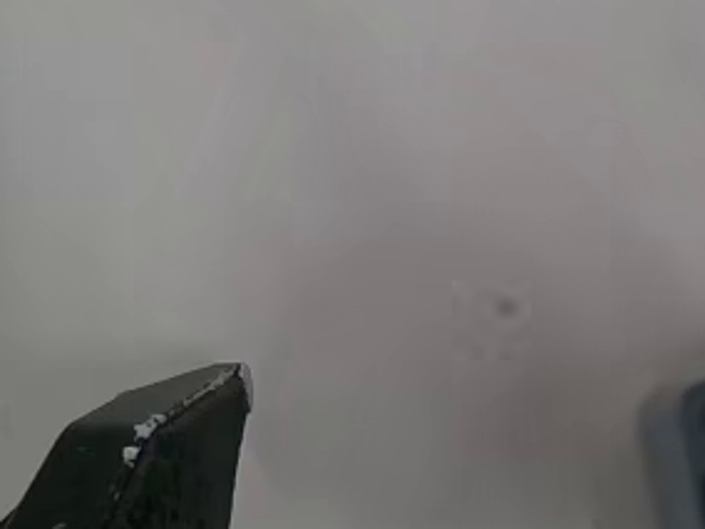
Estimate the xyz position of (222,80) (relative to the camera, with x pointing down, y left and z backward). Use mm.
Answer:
(-21, 15, -117)

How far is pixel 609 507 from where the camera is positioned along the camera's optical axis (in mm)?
109

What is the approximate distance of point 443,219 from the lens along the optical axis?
11.5 centimetres

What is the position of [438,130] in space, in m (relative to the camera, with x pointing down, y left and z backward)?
(-0.016, -0.010, -0.116)

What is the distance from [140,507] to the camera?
0.234 feet

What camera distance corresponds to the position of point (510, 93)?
11.7cm

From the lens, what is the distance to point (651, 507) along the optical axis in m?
0.11

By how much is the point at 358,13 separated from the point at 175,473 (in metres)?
0.06

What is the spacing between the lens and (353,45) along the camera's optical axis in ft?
0.39

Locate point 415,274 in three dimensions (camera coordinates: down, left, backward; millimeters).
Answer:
(1, -8, -113)

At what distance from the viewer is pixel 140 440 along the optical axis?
7.6cm

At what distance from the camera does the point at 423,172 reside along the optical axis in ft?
0.38

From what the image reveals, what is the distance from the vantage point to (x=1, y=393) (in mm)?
110

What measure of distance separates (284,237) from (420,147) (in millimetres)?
19

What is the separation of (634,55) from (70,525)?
8.6cm

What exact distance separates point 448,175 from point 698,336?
3.5 centimetres

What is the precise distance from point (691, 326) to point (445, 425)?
0.03 metres

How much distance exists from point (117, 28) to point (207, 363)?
1.59 inches
